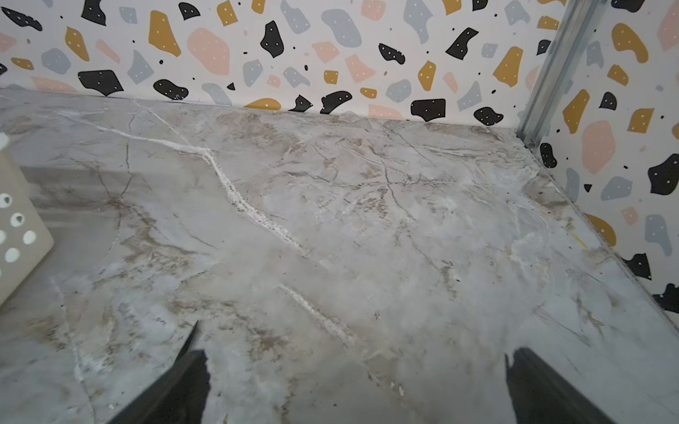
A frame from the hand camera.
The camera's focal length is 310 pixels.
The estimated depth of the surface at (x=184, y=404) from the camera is 0.088 m.
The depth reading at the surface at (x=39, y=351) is 0.198 m.
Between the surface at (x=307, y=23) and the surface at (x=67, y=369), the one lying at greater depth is the surface at (x=307, y=23).
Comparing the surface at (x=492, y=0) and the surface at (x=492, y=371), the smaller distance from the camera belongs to the surface at (x=492, y=371).
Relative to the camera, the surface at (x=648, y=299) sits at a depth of 0.237 m.
